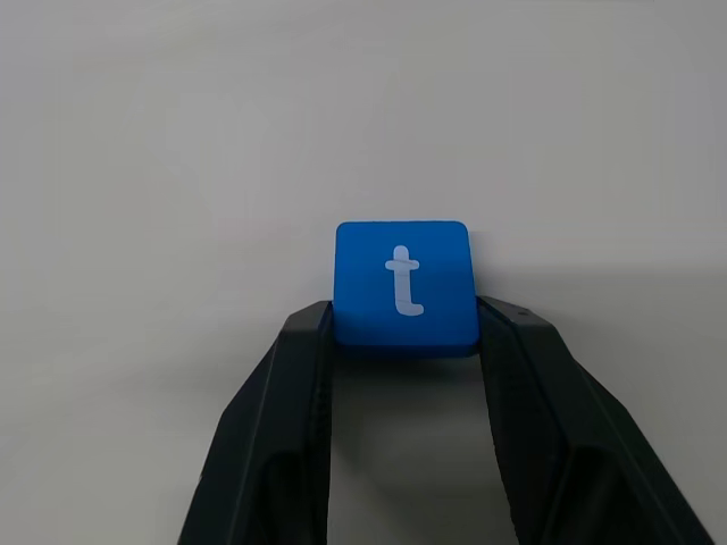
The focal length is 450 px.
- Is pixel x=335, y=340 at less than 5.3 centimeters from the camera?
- No.
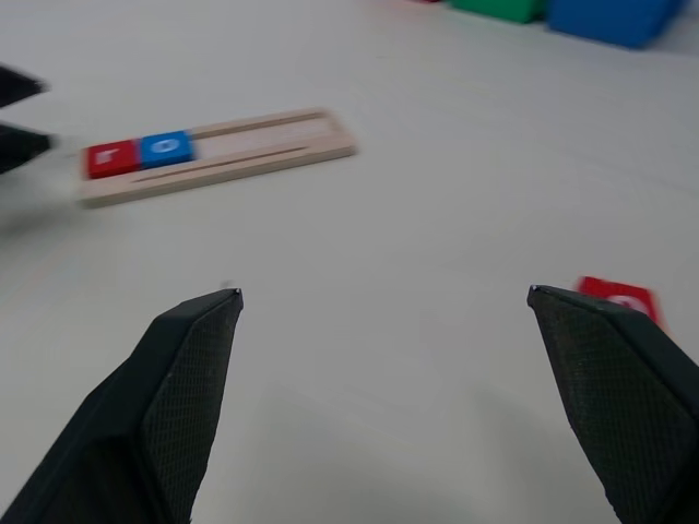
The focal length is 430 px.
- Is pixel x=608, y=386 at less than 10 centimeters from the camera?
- Yes.
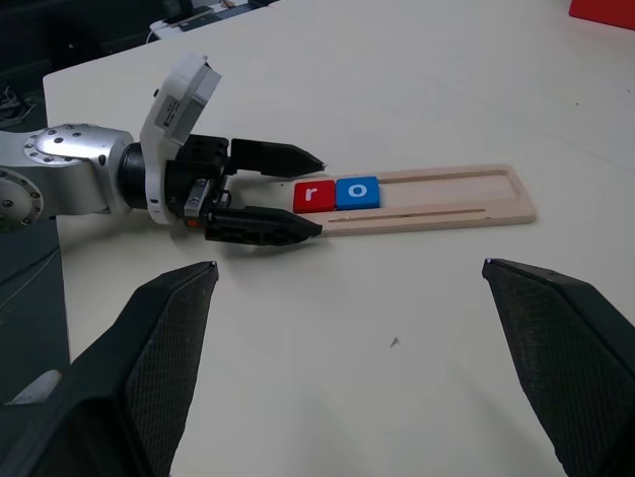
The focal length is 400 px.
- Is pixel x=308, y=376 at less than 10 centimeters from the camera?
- No.
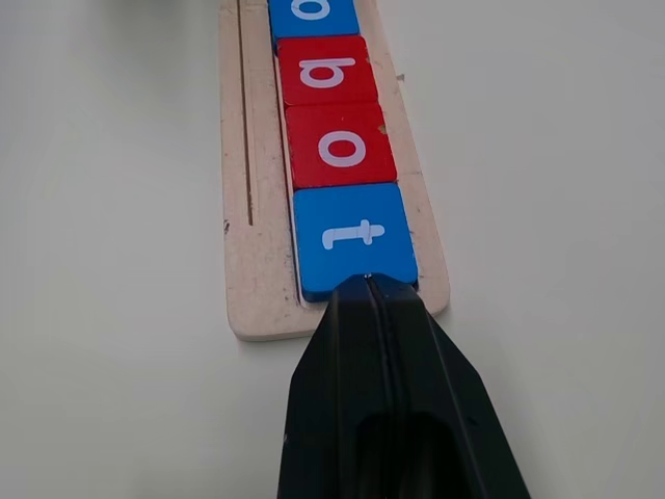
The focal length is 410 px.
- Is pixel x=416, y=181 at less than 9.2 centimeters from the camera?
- No.
